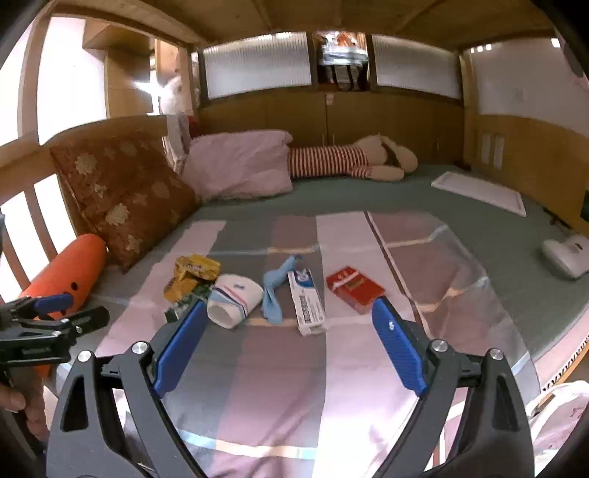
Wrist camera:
Depth estimate for the spot at <243, 63>, please. Measure in m.
Answer:
The depth is 1.139 meters.
Depth estimate for the spot at <270, 216>, please. Measure in m.
Answer:
The depth is 0.707 meters.
Depth estimate for the spot at <266, 371>, please. Measure in m.
Answer:
The depth is 0.261 meters.
Depth estimate for the spot at <384, 240>, please. Measure in m.
Answer:
The depth is 0.513 meters.
Depth estimate for the spot at <303, 276>, please. Measure in m.
Answer:
The depth is 0.398 meters.
Depth estimate for the spot at <404, 83>, please. Measure in m.
Answer:
The depth is 1.096 meters.
